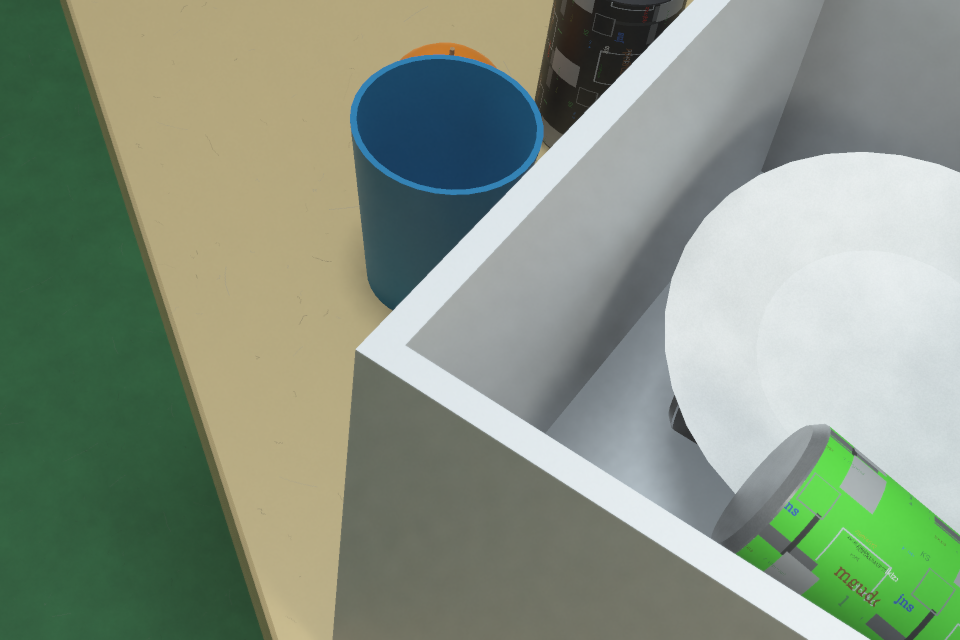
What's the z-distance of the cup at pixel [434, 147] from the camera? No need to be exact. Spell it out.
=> Seventy-six centimetres
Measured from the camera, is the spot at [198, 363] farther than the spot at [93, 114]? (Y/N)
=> N
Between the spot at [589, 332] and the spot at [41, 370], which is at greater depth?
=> The spot at [41, 370]
